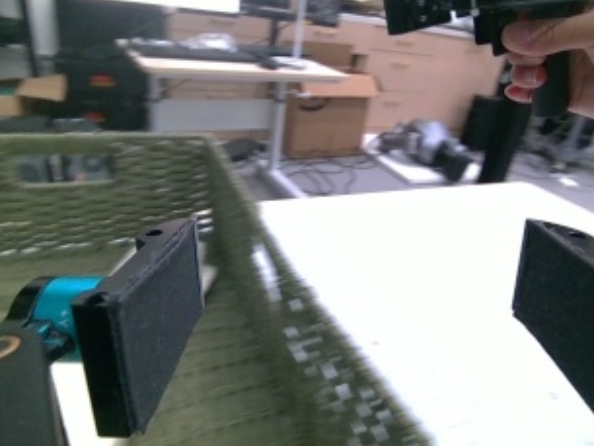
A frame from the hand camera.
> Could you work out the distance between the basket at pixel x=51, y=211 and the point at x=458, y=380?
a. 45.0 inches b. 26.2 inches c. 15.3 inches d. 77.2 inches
c
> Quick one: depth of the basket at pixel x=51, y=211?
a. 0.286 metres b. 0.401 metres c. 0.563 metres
b
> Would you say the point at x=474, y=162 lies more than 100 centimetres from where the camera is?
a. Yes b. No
a
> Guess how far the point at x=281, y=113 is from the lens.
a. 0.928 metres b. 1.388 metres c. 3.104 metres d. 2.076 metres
d
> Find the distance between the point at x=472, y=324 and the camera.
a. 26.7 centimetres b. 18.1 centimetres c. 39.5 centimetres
c
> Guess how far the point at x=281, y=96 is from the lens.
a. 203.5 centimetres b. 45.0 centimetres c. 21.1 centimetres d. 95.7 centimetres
a
